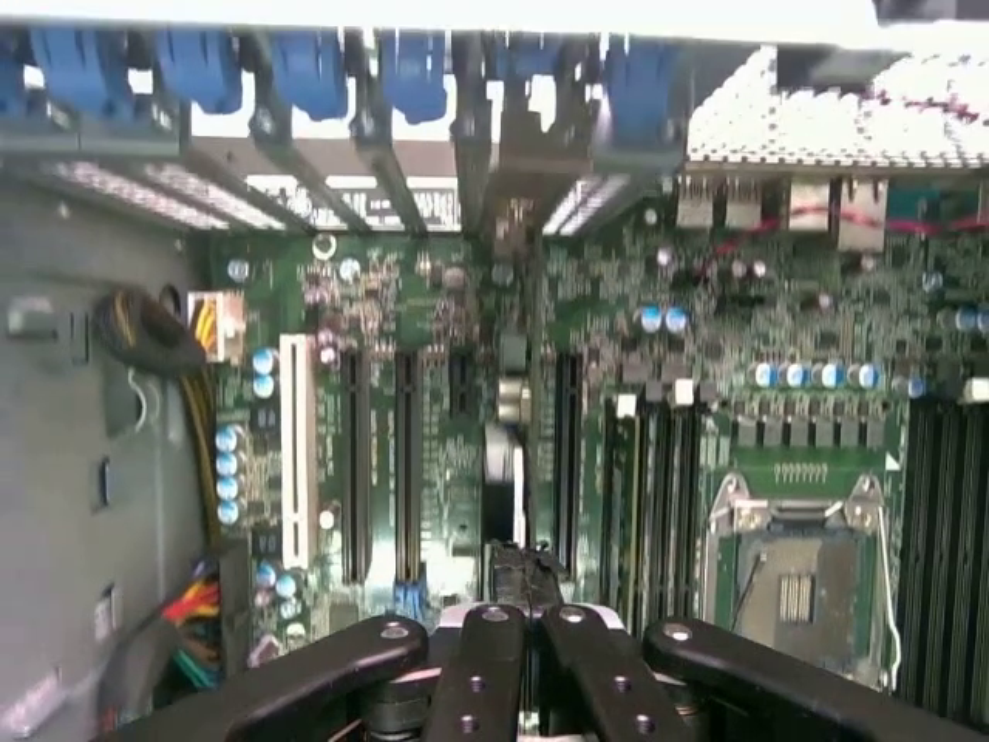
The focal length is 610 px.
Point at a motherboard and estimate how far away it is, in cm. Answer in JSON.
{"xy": [660, 401], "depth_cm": 22.1}
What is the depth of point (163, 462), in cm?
20.8
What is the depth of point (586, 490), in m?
0.24
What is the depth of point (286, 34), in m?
0.10
